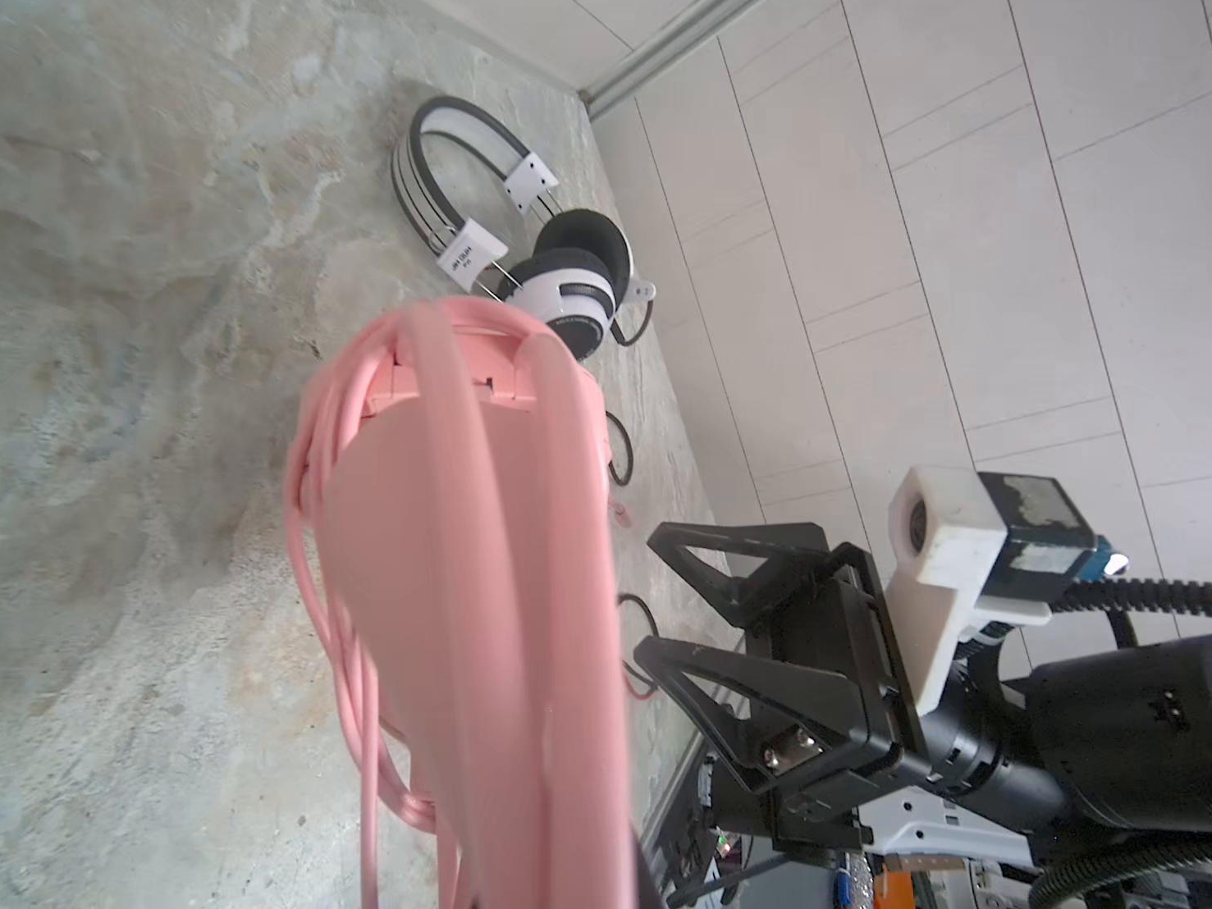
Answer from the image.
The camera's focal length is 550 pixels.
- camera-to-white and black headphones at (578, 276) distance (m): 0.42
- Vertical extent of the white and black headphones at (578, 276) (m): 0.10
